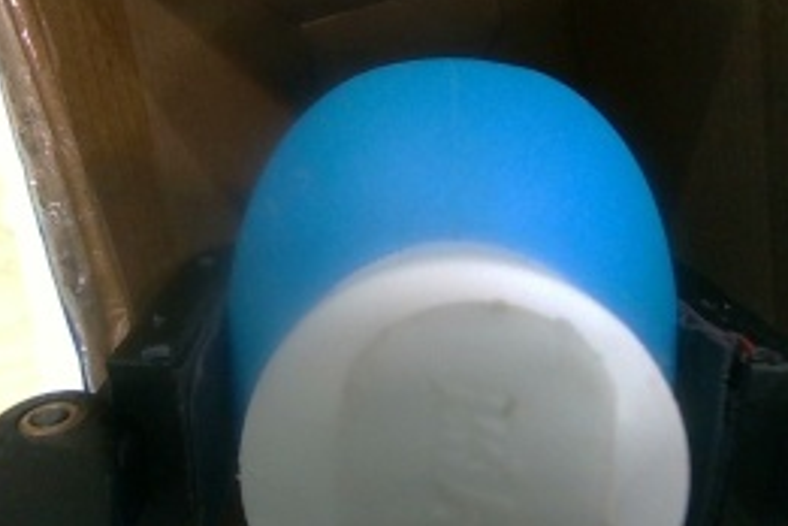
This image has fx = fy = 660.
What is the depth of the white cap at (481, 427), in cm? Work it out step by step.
Physical span: about 4.0 cm
Edge pixels: (246, 427), (680, 427)
Span in the image = 680 - 246 = 434 px
Distance from the camera = focal length * physical span / span in the image = 660 * 4.0 / 434 = 6.1 cm
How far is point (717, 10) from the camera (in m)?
0.098
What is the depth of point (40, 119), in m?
0.079
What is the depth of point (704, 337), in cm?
7.7
